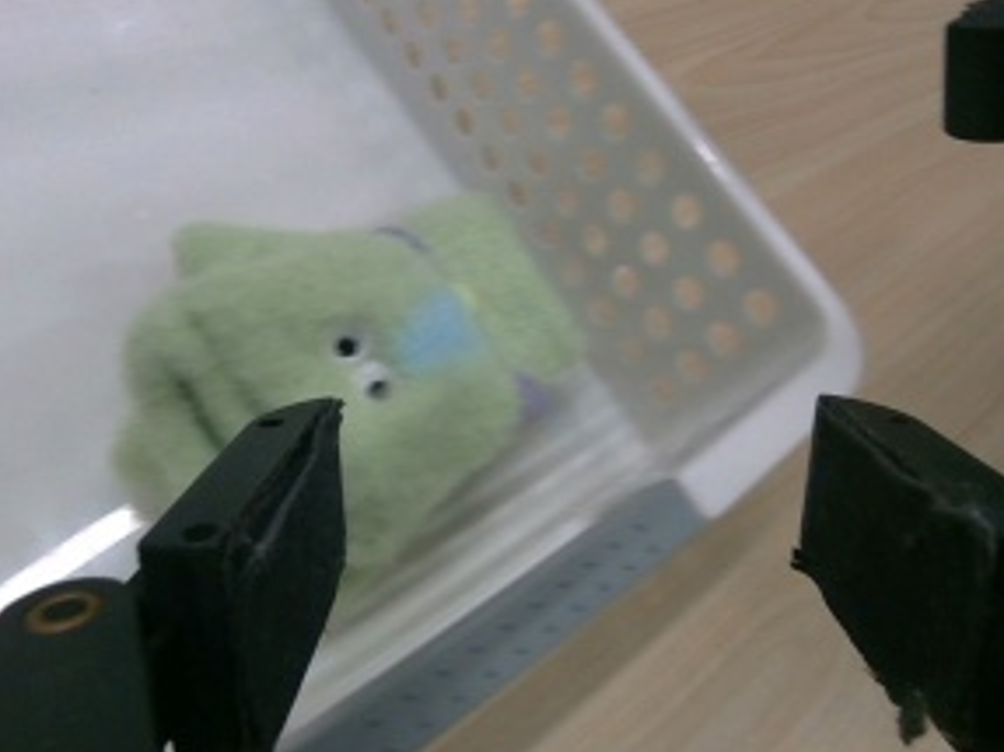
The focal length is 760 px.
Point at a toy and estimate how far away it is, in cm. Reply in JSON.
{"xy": [316, 348], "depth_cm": 15.4}
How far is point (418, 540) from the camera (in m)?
0.203
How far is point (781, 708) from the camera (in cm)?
21.5
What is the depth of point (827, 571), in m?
0.092
